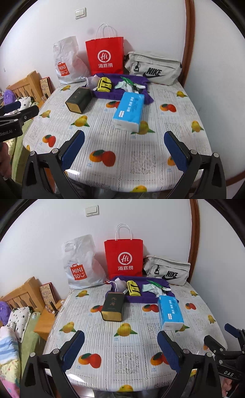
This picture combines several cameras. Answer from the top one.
Prompt: depth of the dark green box at [79, 100]
[cm] Tell me briefly.
Response: 36.7 cm from the camera.

Prompt: Which is at a greater distance from the camera, the blue tissue pack at [129, 109] or the purple cloth at [107, 94]? Answer in a sentence.
Response: The purple cloth is the more distant one.

Prompt: please estimate depth for the spot at [80, 49]
[cm] Tell me briefly.
Response: 58.8 cm or so.

Prompt: How far away from the viewer does the yellow pouch at [105, 86] sit, in cm? Tell me briefly.
Response: 47.3 cm.

Prompt: please estimate depth for the spot at [123, 180]
[cm] Tell me briefly.
Response: 20.0 cm, roughly.

Prompt: Depth estimate for the spot at [184, 153], please. [cm] Tell me briefly.
Response: 6.2 cm, roughly.

